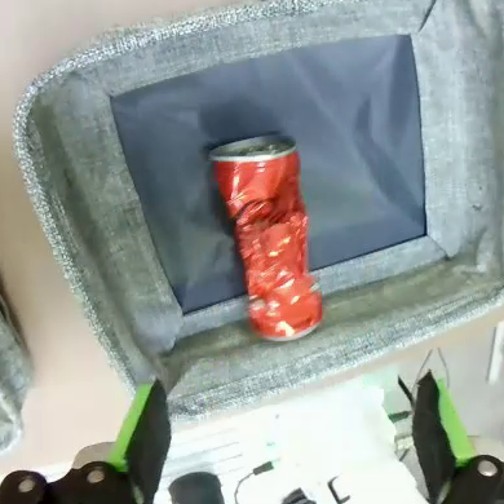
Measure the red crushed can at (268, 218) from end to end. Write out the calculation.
Physical span ≈ 12.8 cm
Endpoints: (249, 139), (298, 336)
Apparent span = sqrt((298 - 249)^2 + (336 - 139)^2) = 203 px
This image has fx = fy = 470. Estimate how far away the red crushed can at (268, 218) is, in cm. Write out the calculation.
Depth = focal length * physical span / apparent span = 470 * 12.8 / 203 = 29.6 cm
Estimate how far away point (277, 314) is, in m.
0.29
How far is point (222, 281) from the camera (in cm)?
32.9
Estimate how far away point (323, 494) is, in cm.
49.0
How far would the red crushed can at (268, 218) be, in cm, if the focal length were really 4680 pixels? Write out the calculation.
Depth = focal length * physical span / apparent span = 4680 * 12.8 / 203 = 295.1 cm
